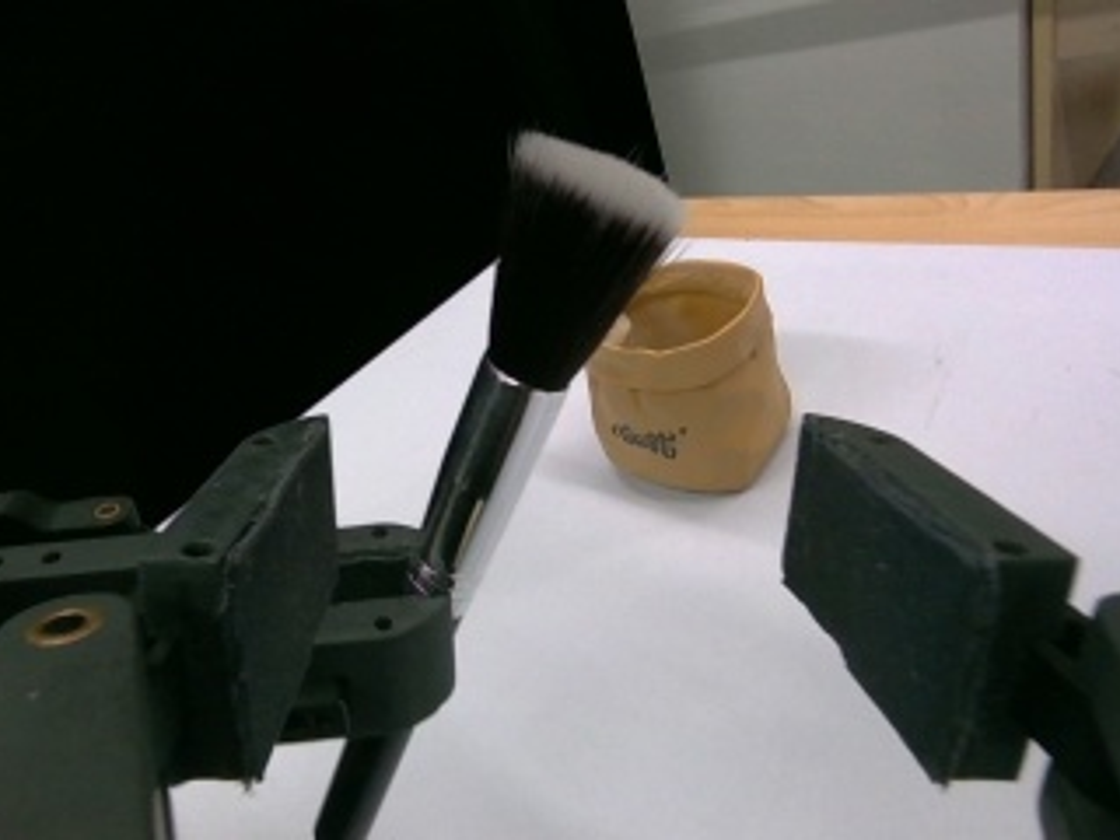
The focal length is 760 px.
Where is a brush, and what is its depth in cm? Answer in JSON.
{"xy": [593, 222], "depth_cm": 9.7}
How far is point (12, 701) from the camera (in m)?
0.057
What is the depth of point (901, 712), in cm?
7.8
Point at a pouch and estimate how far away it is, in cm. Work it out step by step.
Pixel: (691, 393)
Edges: (593, 401), (773, 360)
Size in pixels = sqrt((773 - 593)^2 + (401 - 360)^2) = 185 px
Real size: about 7.4 cm
Distance from the camera = focal length * real size / size in pixels = 760 * 7.4 / 185 = 30.4 cm
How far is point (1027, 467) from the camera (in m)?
0.273
